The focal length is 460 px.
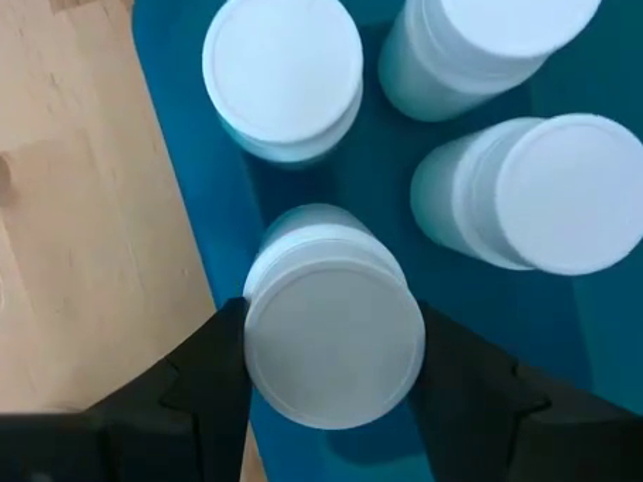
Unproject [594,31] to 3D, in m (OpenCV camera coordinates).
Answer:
(0.100, -0.077, 0.176)

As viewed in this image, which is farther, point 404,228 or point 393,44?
point 404,228

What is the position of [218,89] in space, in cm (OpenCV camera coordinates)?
(-2.2, -3.3, 9.7)

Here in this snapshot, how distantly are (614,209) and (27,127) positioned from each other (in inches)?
7.70

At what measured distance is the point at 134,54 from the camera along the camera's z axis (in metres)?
0.169

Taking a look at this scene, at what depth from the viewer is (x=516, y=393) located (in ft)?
0.215

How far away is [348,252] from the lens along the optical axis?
3.73 inches

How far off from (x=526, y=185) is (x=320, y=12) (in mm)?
59

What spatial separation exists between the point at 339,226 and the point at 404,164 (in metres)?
0.080

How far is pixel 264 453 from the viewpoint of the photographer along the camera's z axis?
0.185 meters

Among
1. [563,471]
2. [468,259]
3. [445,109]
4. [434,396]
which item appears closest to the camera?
[563,471]

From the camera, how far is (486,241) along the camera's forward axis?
0.119 metres

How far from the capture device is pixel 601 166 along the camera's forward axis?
0.349 ft

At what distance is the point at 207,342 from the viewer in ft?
0.262

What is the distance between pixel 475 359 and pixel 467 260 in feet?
0.370

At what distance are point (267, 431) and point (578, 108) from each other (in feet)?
0.568

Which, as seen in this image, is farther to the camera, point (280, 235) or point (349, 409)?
point (280, 235)

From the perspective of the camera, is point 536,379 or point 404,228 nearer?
point 536,379

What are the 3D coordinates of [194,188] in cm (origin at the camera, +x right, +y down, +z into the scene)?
(-5.0, -2.0, 17.4)

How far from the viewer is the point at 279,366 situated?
94 mm

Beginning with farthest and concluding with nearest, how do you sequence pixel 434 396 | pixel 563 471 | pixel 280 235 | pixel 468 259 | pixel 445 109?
1. pixel 468 259
2. pixel 445 109
3. pixel 280 235
4. pixel 434 396
5. pixel 563 471

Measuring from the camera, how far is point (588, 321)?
18.7 centimetres

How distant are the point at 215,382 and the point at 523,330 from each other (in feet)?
0.501
